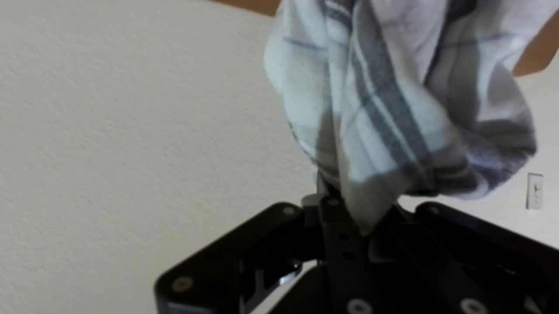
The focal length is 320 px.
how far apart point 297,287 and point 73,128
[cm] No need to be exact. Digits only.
63
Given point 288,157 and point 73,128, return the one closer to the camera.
point 73,128
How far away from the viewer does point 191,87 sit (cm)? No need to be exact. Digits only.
63
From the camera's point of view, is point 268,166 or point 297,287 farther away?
point 268,166
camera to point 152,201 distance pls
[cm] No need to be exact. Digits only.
63
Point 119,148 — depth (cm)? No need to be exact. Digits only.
61
